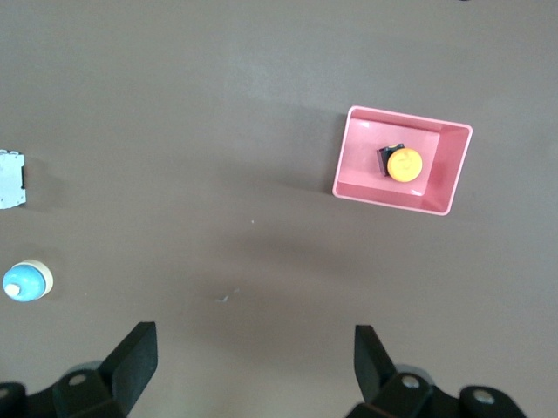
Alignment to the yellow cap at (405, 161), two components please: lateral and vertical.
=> 15.7 cm to the right, then 8.9 cm up
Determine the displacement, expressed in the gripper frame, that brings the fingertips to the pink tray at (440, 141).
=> 22.8 cm to the right, then 11.8 cm up, then 30.1 cm forward
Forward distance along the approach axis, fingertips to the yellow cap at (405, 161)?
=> 23.5 cm
